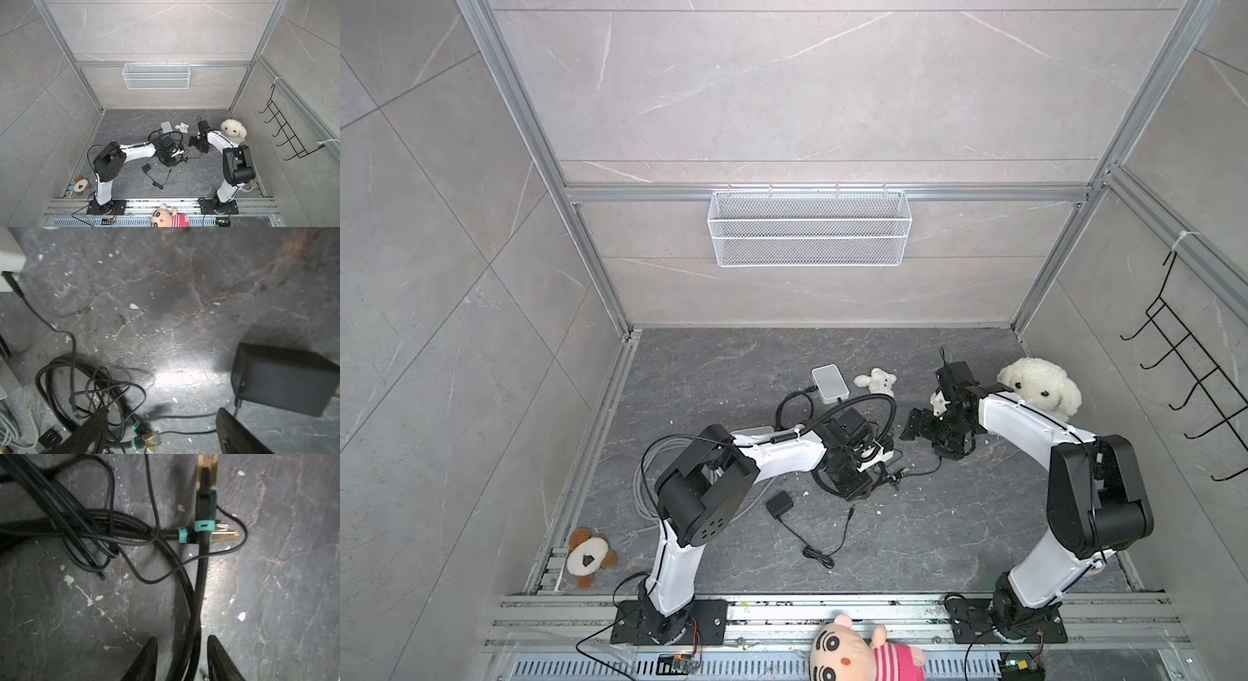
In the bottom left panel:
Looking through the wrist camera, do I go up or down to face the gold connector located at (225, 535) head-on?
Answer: up
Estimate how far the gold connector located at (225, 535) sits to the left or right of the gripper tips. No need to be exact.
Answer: 1 inch right
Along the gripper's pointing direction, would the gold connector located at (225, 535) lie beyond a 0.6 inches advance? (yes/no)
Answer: yes
